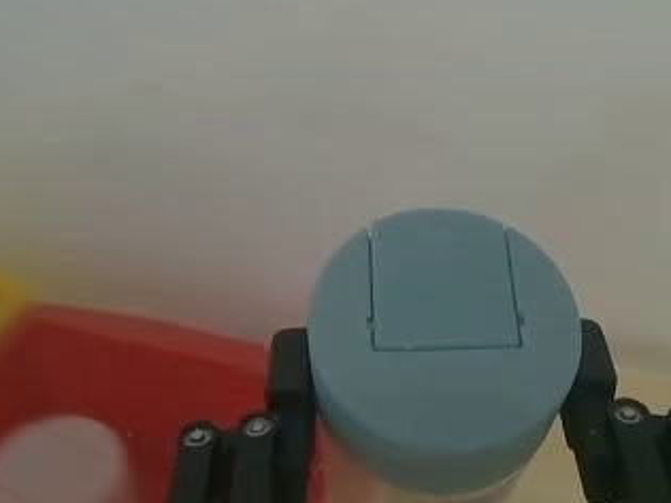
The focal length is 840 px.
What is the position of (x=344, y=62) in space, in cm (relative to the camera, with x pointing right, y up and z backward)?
(0.3, 7.0, -30.6)

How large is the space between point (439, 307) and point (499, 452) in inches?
1.07

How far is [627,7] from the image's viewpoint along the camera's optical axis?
249mm

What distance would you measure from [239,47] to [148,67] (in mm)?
47

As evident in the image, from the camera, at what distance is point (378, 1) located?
0.931ft

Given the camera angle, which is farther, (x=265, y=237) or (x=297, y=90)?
(x=265, y=237)

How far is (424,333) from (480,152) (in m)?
0.169

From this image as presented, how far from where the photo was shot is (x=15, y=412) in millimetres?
394

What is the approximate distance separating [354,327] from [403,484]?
0.097 ft

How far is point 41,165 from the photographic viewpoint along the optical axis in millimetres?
408

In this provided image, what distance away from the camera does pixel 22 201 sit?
429 mm

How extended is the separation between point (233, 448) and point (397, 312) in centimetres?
3.8

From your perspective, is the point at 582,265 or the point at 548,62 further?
the point at 582,265

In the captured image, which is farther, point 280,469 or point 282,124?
point 282,124

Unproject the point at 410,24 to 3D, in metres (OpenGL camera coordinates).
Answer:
(0.026, 0.079, -0.285)

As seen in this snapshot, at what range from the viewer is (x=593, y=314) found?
1.088 feet

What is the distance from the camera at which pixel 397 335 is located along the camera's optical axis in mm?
150

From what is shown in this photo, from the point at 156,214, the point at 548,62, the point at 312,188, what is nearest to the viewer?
the point at 548,62

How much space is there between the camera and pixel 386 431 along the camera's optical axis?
5.64 inches

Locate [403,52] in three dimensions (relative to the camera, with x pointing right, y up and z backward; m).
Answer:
(0.024, 0.071, -0.293)

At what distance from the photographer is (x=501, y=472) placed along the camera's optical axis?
150mm

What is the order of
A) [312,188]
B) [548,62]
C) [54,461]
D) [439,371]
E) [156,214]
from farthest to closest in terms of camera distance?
[156,214] → [312,188] → [54,461] → [548,62] → [439,371]

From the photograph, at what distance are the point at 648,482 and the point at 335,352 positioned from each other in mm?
57
